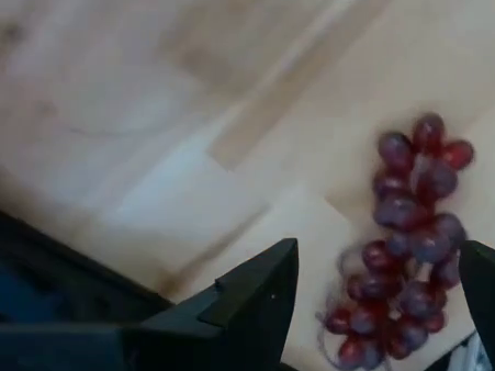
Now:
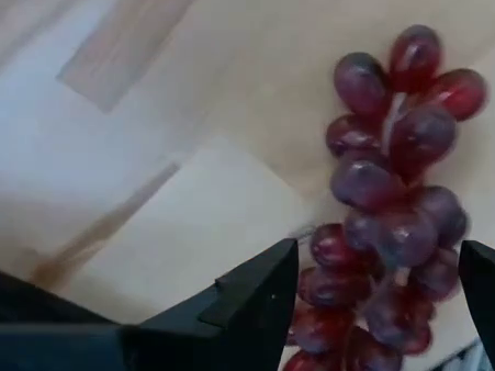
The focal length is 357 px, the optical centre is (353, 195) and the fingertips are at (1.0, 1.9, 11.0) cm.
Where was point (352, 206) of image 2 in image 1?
[391, 227]
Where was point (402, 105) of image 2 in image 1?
[422, 163]
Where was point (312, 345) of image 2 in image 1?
[363, 328]
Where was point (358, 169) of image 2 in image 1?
[397, 203]
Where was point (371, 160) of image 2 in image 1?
[404, 197]
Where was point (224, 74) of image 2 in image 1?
[307, 146]
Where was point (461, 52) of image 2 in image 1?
[457, 127]
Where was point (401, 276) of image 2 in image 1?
[424, 274]
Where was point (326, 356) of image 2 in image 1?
[372, 336]
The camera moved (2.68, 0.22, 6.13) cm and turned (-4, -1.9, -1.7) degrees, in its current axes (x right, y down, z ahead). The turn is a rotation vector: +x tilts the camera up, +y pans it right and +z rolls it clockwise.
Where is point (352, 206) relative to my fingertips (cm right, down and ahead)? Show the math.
In image 1: (391, 227)
Lens distortion: small
With the camera's turn undone = (391, 227) rotated by (4, 1.9, 1.7) degrees = (402, 203)
Shift in x = 402 - 352 = 50 px
Pixels from centre = 402 - 353 = 49 px
Depth = (focal length * move right - pixels from centre * move ahead) / shift = (357 * 2.68 - 49 * 6.13) / 50 = (956.76 - 300.37) / 50 = 656.39 / 50 = 13.1 cm
Right of the camera = (x - centre x) * depth / focal length = (352 - 353) * 13.1 / 357 = 0.0 cm
Down from the camera = (y - centre y) * depth / focal length = (206 - 195) * 13.1 / 357 = 0.4 cm
From the fingertips = (right, down, depth) - fingertips = (0.0, 0.4, 13.1) - (1.0, 1.9, 11.0) = (-1.0, -1.5, 2.1) cm
Would the fingertips close on that exact spot? no
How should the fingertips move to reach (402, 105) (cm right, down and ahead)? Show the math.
In image 1: (422, 163)
Lens distortion: small
With the camera's turn undone = (422, 163) rotated by (4, 1.9, 1.7) degrees = (436, 140)
Shift in y = 140 - 105 = 35 px
Pixels from centre = 140 - 195 = -55 px
Depth = (focal length * move down - pixels from centre * move ahead) / shift = (357 * 0.22 - (-55) * 6.13) / 35 = (78.54 - (-337.15)) / 35 = 415.69 / 35 = 11.9 cm
Right of the camera = (x - centre x) * depth / focal length = (402 - 353) * 11.9 / 357 = 1.6 cm
Down from the camera = (y - centre y) * depth / focal length = (105 - 195) * 11.9 / 357 = -3.0 cm
From the fingertips = (right, down, depth) - fingertips = (1.6, -3.0, 11.9) - (1.0, 1.9, 11.0) = (0.6, -4.9, 0.9) cm
Would the fingertips close on that exact spot? no
